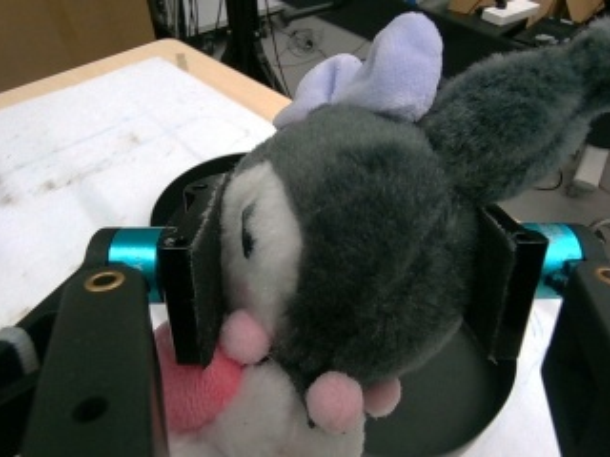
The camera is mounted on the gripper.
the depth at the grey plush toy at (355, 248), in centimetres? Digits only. 8.3
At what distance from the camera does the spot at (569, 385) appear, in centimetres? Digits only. 7.4
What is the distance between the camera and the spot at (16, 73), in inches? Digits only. 62.6
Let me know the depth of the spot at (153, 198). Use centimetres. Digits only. 38.3
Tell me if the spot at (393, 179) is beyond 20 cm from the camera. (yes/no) no
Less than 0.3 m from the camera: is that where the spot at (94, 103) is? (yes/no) no
